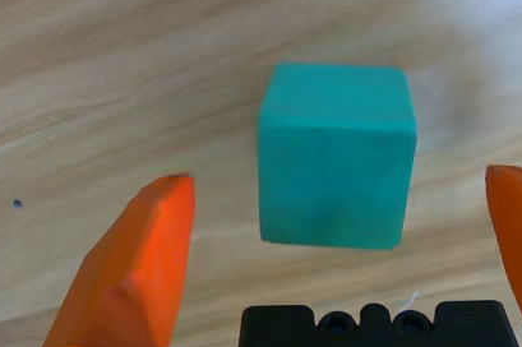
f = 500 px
Operator: What's the camera depth reading for the green cube at pixel (336, 156), in cm? Roughly is fine.
Robot: 13 cm
Operator: What's the minimum gripper opening that fits around the green cube at pixel (336, 156), in cm? Roughly is fine.
Robot: 4 cm
